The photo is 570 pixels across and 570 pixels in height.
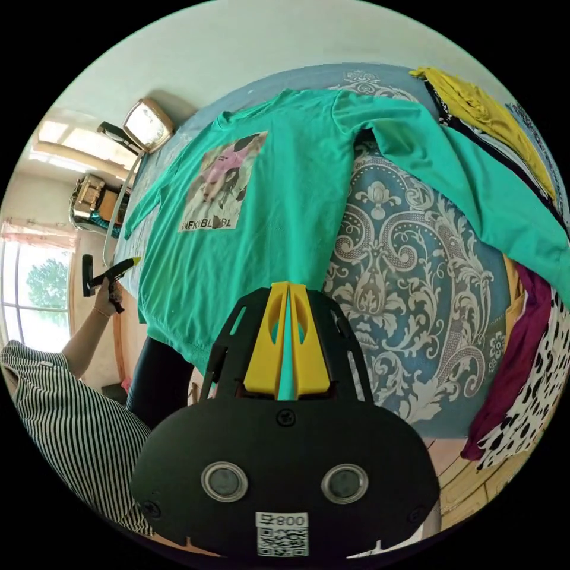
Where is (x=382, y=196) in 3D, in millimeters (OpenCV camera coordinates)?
(168, -165, 242)

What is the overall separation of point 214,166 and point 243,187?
212 millimetres

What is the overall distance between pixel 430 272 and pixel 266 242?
30.0 centimetres

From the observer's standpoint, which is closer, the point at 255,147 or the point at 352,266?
the point at 352,266

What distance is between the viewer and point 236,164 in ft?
1.284

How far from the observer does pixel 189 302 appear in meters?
0.399

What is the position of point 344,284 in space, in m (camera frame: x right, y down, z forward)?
(0.092, -0.009, 0.263)

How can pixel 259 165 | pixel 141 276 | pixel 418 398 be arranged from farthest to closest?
pixel 141 276, pixel 259 165, pixel 418 398

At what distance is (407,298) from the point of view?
0.719 ft

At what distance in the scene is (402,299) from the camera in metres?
0.222

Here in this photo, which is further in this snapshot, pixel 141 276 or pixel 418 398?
pixel 141 276

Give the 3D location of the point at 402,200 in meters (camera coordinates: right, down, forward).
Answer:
(0.201, -0.156, 0.227)

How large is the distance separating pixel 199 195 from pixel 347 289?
521 mm

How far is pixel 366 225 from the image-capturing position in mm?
253

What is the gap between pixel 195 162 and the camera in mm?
490

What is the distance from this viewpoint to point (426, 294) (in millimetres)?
207

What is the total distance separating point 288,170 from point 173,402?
80.7 centimetres

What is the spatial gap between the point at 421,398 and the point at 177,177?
103.6cm

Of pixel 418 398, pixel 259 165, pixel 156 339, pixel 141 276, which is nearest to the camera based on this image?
pixel 418 398

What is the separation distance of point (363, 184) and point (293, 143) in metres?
0.210

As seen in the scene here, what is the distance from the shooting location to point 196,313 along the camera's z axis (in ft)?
1.247

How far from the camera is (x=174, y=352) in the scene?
46.9cm
